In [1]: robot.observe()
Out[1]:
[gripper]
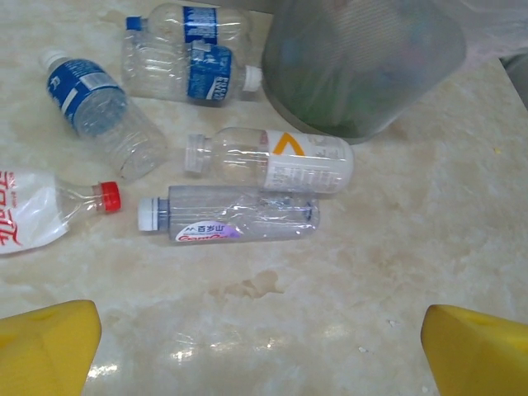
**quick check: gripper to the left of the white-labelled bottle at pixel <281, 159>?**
Yes

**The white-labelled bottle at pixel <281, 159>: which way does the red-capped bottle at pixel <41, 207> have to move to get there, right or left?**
Right

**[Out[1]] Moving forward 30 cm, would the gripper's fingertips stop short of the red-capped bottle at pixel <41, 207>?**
No

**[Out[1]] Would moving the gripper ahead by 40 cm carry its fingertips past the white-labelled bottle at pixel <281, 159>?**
Yes

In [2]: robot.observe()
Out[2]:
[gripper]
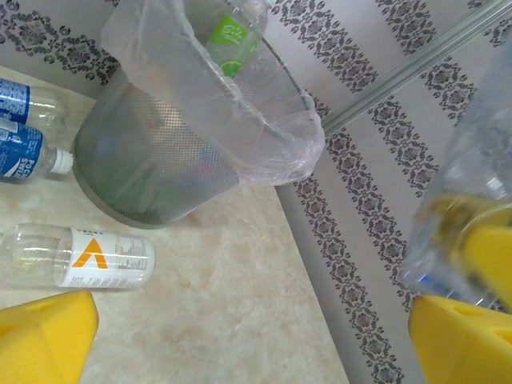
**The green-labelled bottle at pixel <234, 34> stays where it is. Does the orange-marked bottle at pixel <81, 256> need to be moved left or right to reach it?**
Right

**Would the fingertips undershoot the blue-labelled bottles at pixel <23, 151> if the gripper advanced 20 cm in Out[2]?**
Yes

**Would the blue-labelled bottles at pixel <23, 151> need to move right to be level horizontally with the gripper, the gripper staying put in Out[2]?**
Yes

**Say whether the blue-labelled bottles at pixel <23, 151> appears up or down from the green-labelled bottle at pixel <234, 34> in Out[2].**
Down

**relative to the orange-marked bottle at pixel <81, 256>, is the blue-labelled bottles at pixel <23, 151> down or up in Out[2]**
Up

